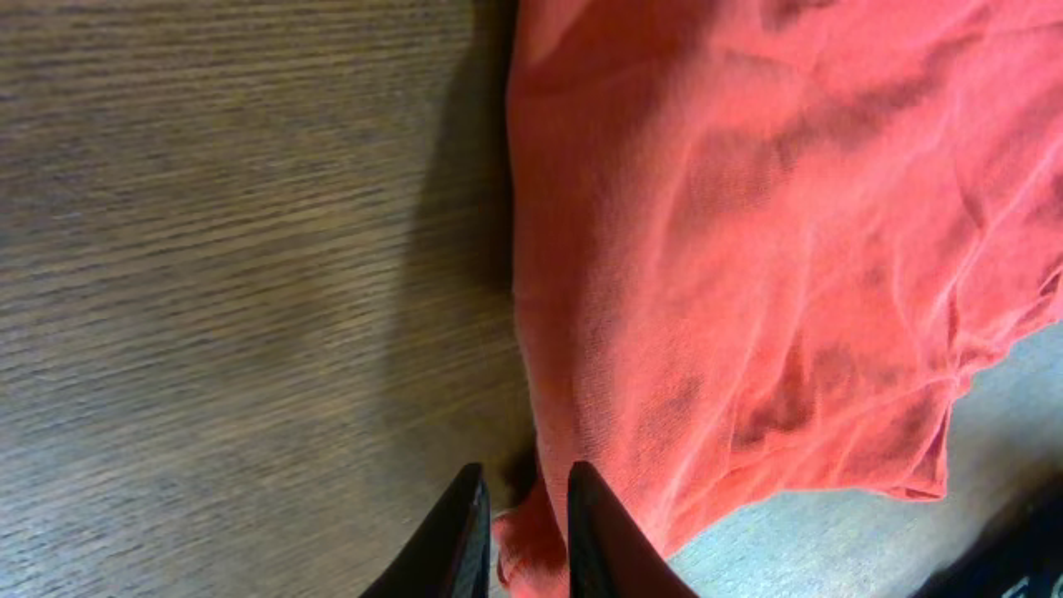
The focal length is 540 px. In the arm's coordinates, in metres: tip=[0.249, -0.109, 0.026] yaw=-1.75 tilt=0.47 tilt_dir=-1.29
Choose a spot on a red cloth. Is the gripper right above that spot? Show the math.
Red cloth: pixel (788, 166)
Where the gripper would land: (458, 399)
Gap right in the image ~ 0.088 m
Gap up in the image ~ 0.055 m
Image right, in the arm's axes = (cos(yaw), sin(yaw)) = (cos(-1.75), sin(-1.75)) = (-0.178, -0.984)
Image up, in the arm's axes = (-sin(yaw), cos(yaw)) = (0.984, -0.178)
Move = gap right * image right + gap up * image up = 0.088 * (-0.178, -0.984) + 0.055 * (0.984, -0.178) = (0.038, -0.096) m
New position = tip + move = (0.249, -0.109) + (0.038, -0.096) = (0.287, -0.205) m
Length of the move = sqrt(0.038**2 + (-0.096)**2) = 0.103 m
Lined up (within 0.02 m)? 0.103 >= 0.02, so no
